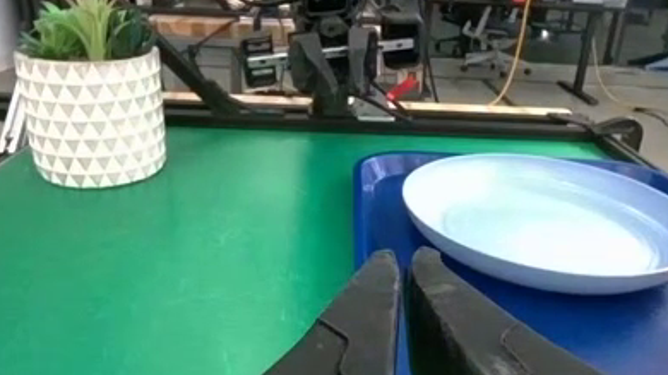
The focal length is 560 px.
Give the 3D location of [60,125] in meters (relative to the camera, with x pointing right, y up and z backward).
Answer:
(-0.259, 0.059, -0.541)

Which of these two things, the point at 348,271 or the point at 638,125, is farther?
the point at 638,125

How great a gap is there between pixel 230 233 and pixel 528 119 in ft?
1.684

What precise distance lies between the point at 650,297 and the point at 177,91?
2.121 ft

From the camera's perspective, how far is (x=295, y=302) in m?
0.408

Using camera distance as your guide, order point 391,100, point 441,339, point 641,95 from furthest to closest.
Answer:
point 641,95
point 391,100
point 441,339

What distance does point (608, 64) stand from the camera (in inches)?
192.34

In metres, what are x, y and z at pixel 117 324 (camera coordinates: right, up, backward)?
(-0.145, -0.092, -0.379)

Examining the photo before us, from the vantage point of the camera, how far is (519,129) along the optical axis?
77.8 cm

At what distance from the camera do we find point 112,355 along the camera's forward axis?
1.154 ft

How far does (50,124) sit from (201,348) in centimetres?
30.8

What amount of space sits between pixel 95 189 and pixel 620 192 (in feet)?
1.699

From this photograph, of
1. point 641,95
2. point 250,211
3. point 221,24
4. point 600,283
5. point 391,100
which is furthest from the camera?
point 641,95

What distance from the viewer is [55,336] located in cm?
36.7

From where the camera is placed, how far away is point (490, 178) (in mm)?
572

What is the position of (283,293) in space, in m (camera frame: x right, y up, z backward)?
(-0.037, -0.079, -0.417)

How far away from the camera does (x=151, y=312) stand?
0.392m

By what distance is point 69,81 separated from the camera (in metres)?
0.523

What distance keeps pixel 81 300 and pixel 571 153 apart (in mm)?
600

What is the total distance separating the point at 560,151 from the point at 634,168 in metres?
0.152

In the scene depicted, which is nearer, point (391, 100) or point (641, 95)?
point (391, 100)

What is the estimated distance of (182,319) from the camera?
38.6 centimetres

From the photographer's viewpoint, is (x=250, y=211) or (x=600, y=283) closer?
(x=600, y=283)
